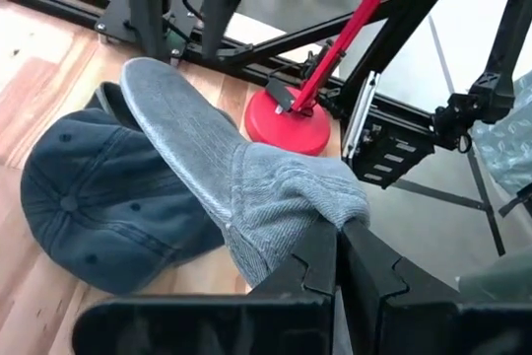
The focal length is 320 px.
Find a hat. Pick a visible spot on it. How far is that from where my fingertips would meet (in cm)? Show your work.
Where the fingertips would meet: pixel (336, 236), depth ≈ 11.0 cm
Hat: pixel (121, 225), depth ≈ 31.8 cm
Ahead = object depth - fingertip depth = 31.8 - 11.0 = 20.8 cm
Right of the fingertips ≈ -19.6 cm
Down from the fingertips ≈ 2.6 cm
Distance = sqrt(ahead^2 + right^2 + down^2) = sqrt(20.8^2 + (-19.6)^2 + 2.6^2) = 28.7 cm
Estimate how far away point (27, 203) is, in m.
0.313
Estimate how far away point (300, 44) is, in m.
0.505
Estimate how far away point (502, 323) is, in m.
0.035
